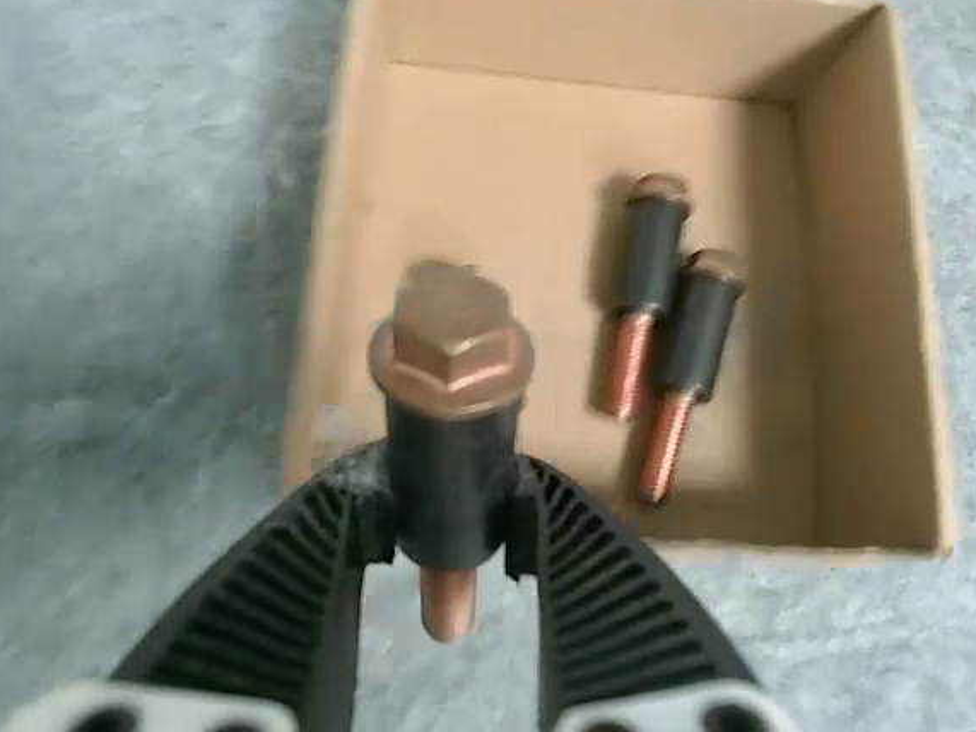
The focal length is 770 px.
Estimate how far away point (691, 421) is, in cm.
23.3
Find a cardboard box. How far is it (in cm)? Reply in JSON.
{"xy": [511, 86], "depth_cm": 26.4}
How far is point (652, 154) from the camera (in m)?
0.26
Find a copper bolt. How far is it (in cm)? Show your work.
Location: (633, 334)
Opposite edges: (618, 419), (637, 312)
Apparent size = sqrt((637 - 618)^2 + (419 - 312)^2) = 109 px
Real size: about 3.3 cm
Depth = focal length * real size / apparent size = 770 * 3.3 / 109 = 23.3 cm
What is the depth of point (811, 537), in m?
0.22
